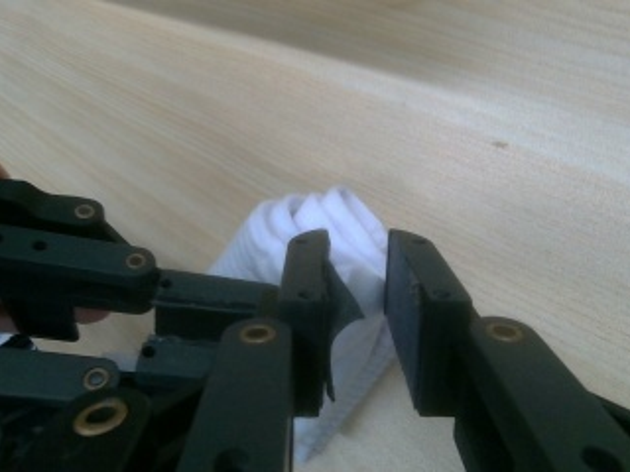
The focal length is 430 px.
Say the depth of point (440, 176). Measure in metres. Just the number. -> 0.145
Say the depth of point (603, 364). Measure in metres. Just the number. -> 0.116
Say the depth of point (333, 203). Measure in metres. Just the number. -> 0.122
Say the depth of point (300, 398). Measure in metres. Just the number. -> 0.077
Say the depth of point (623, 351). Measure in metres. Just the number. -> 0.114
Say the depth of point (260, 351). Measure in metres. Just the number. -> 0.064
